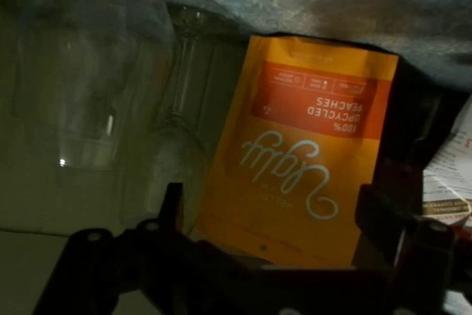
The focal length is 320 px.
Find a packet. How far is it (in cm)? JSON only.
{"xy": [293, 176], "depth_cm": 25.9}
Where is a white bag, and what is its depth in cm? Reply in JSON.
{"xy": [452, 176], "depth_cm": 20.8}
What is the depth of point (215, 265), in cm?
8.7
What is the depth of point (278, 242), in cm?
27.2
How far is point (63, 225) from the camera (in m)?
0.385
